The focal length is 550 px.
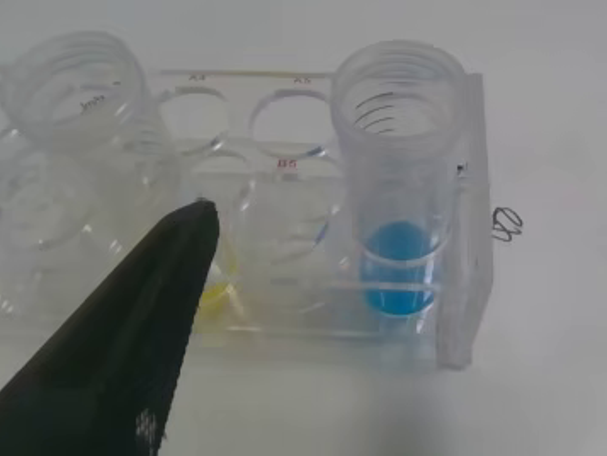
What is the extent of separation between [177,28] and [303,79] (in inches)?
3.42

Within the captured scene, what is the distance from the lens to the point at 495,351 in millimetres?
207

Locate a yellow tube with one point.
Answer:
[90, 118]

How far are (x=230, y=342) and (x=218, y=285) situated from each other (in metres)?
0.034

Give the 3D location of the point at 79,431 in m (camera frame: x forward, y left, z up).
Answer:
(0.074, 0.028, -0.026)

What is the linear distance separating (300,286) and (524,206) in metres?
0.112

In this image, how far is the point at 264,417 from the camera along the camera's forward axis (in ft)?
0.680

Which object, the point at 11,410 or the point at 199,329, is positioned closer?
the point at 11,410

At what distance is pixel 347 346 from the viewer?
0.217m

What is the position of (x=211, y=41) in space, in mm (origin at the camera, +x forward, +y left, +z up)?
(324, 50, 105)

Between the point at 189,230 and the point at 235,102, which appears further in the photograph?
the point at 235,102

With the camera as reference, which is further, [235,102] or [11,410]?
[235,102]

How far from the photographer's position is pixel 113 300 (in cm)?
9.4

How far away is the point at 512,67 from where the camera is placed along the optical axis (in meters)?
0.288

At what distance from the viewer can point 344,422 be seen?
20.2cm

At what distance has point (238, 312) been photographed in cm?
22.1

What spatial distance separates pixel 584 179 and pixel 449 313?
96 millimetres

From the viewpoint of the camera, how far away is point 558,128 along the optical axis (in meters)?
0.262
